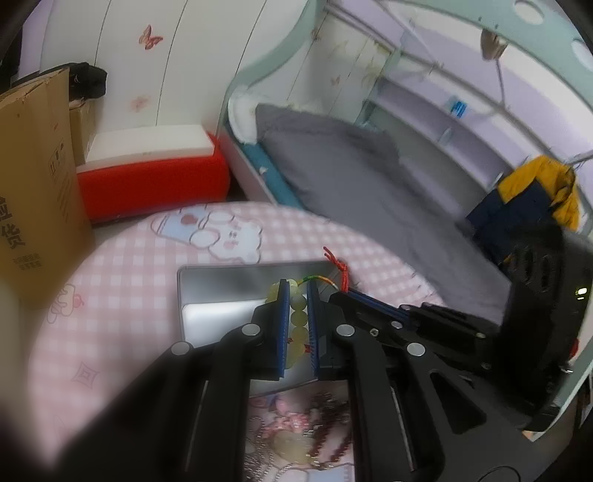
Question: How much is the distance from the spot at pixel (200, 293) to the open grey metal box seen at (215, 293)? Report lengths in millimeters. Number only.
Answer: 13

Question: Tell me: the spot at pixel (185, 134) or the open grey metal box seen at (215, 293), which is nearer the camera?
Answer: open grey metal box seen at (215, 293)

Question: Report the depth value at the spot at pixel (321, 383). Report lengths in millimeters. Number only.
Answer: 175

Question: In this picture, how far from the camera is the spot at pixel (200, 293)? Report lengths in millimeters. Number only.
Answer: 172

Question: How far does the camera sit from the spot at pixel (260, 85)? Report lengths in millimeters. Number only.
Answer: 1121

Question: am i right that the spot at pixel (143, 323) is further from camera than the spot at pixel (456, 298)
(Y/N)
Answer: N

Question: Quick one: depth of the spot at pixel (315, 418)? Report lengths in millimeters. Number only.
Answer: 146

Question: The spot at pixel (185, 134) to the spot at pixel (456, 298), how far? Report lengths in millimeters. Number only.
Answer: 1388

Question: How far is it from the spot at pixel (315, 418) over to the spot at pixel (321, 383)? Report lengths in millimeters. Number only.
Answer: 36

